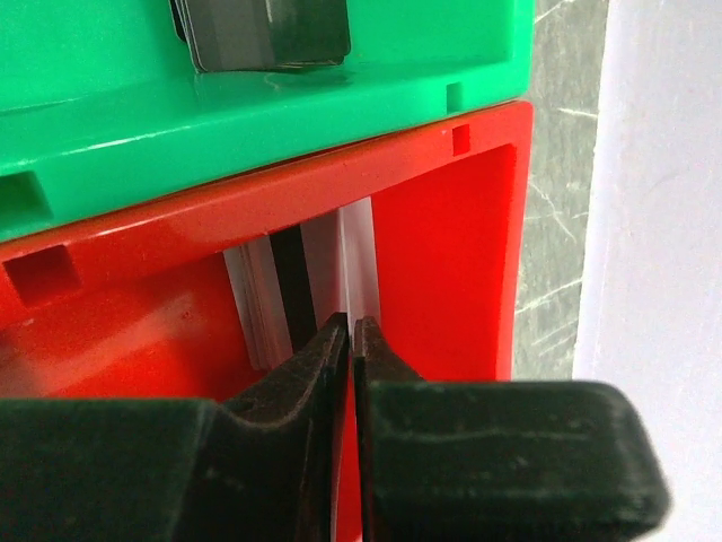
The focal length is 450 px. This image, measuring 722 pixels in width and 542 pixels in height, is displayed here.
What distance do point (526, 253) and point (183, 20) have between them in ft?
0.882

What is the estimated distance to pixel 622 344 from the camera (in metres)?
0.439

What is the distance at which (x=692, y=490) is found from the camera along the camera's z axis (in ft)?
1.487

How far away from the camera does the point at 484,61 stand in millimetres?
117

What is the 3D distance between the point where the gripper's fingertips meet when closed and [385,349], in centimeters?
4.3

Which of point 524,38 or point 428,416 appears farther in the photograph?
point 524,38

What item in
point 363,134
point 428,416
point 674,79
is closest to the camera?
point 428,416

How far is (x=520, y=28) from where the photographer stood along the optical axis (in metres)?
0.115

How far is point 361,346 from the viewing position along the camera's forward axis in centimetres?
11.0

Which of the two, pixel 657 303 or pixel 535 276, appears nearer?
pixel 535 276

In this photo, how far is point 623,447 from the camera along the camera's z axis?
31 mm

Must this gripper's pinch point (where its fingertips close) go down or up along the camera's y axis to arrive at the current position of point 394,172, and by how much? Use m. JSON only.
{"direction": "up", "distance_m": 0.038}

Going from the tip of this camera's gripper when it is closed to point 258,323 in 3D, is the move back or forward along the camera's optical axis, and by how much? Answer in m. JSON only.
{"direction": "forward", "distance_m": 0.019}

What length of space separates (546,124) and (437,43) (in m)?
0.192

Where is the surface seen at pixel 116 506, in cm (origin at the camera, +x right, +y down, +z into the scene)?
(-1.7, 1.6, 2.9)

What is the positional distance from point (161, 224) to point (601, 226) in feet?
1.350

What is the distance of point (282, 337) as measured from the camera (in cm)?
17.2

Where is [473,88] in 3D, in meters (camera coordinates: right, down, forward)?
(0.026, -0.044, 0.109)

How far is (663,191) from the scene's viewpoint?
1.157ft

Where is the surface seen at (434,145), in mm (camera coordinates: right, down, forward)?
(15, -28, 102)

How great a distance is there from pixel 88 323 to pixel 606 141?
1.243 ft

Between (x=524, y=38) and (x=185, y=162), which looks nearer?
(x=185, y=162)

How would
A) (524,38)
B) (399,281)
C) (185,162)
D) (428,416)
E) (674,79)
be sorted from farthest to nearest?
(674,79) > (399,281) > (524,38) > (185,162) > (428,416)

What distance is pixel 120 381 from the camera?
0.476 feet

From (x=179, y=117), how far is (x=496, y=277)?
0.358 ft

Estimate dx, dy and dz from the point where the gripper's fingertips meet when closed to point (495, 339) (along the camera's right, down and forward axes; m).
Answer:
(0.048, 0.009, 0.008)

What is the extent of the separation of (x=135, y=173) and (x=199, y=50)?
0.247 ft
